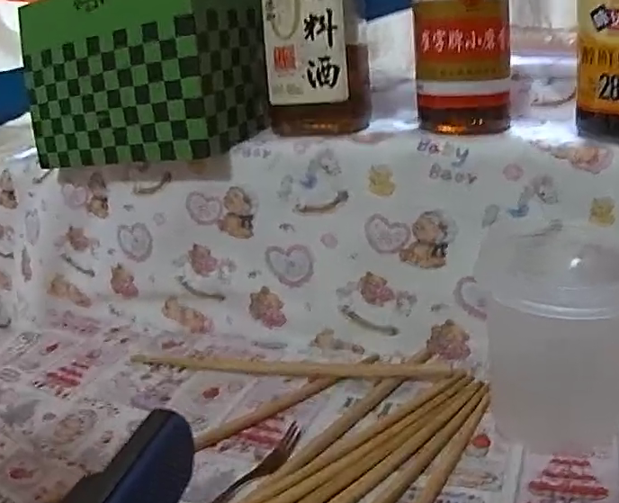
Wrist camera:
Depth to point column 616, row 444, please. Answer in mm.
250 mm
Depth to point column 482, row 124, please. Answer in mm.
325 mm
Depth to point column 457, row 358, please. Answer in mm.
354 mm
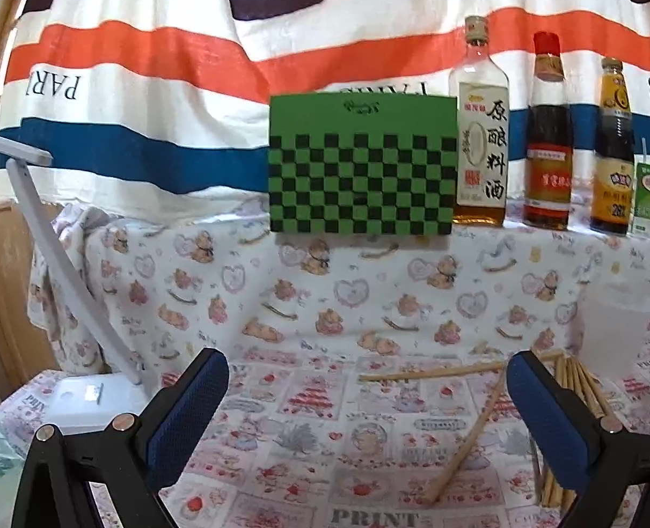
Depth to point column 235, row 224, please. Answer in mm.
347 mm
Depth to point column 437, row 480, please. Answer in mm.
182 mm
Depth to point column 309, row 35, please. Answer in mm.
307 mm
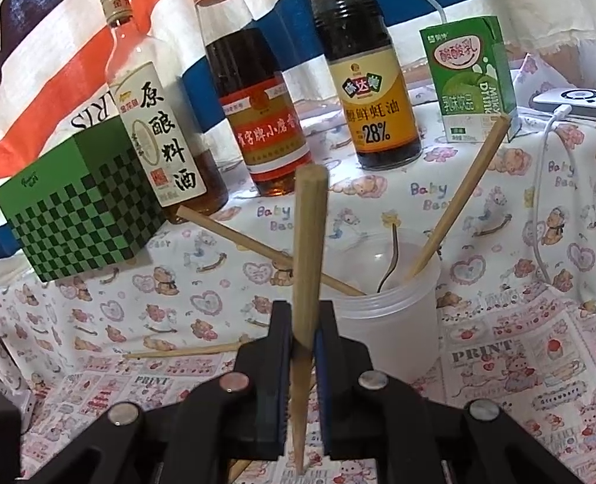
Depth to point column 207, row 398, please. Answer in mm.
72 mm
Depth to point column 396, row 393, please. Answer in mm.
73 mm
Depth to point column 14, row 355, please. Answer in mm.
470 mm
